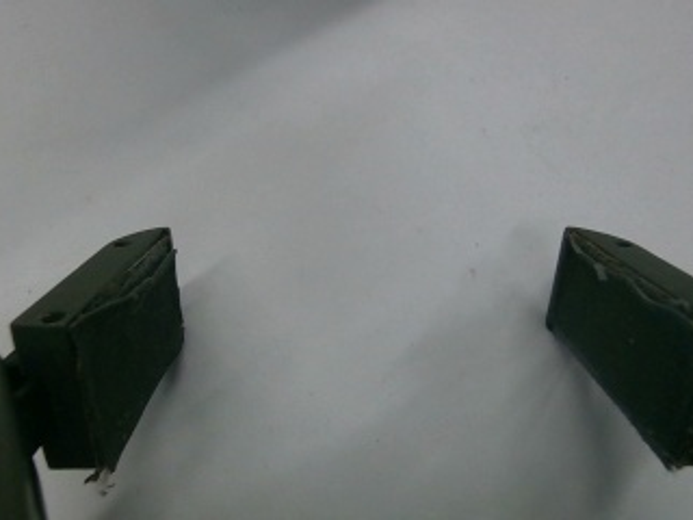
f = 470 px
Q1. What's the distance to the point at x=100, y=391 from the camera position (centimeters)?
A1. 6.4

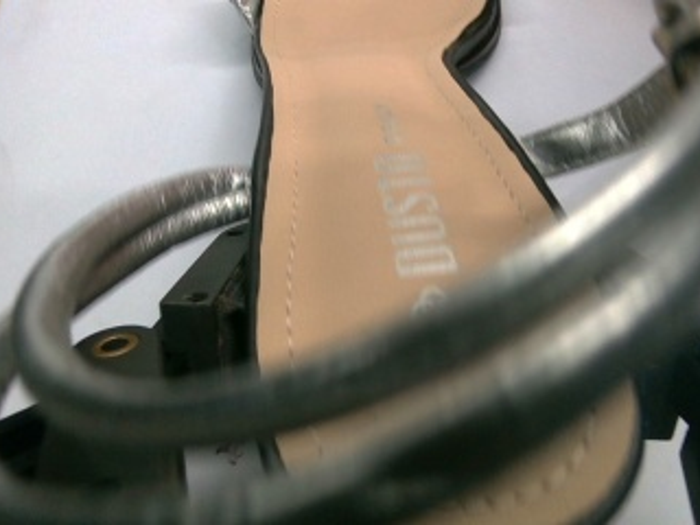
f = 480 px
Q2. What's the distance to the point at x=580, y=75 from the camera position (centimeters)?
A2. 16.0

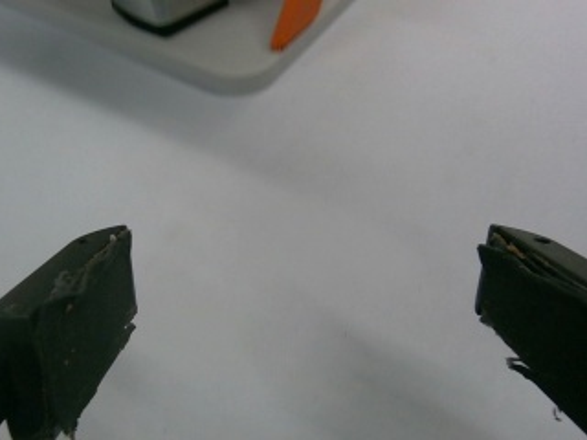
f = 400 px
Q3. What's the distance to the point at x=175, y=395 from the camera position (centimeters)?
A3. 12.0

